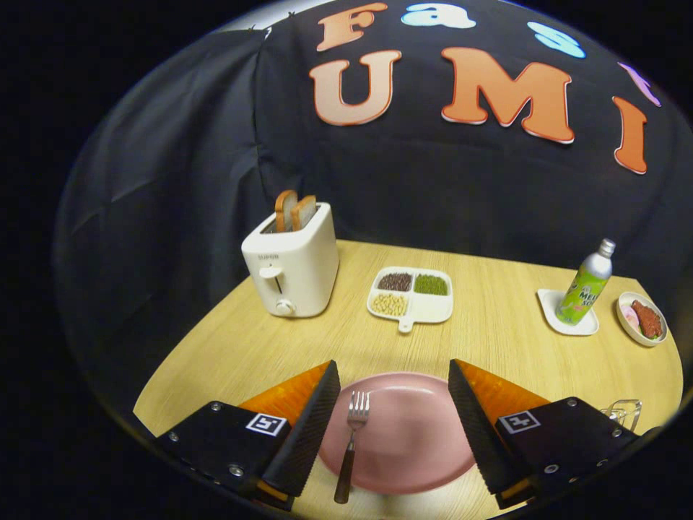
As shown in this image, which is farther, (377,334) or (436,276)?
(436,276)

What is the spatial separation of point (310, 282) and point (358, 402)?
0.21m

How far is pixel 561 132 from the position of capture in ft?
1.00

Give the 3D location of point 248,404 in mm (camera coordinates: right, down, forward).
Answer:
(-52, 77, 86)

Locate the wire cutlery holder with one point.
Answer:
(624,412)

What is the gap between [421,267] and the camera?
545 mm

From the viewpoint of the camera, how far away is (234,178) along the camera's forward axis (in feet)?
2.30

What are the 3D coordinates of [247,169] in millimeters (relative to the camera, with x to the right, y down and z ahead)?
(-358, -353, 715)

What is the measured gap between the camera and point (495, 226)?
21.64 inches

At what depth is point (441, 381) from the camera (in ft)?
0.79

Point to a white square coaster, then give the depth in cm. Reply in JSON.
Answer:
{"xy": [552, 306], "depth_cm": 33.3}

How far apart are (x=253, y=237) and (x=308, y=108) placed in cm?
58.1

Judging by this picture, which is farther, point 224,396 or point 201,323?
point 201,323

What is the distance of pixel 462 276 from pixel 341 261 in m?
0.30

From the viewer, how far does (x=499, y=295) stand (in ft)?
1.34

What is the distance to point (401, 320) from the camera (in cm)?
36.7

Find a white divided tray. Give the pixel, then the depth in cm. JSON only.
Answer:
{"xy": [411, 296], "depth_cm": 42.7}

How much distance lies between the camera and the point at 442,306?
0.39 meters

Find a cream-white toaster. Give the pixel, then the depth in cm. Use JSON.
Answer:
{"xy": [291, 271], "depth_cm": 34.7}

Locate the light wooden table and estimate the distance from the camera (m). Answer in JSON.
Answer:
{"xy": [497, 339], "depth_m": 0.309}

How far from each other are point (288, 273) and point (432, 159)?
0.49m

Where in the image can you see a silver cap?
(607, 248)
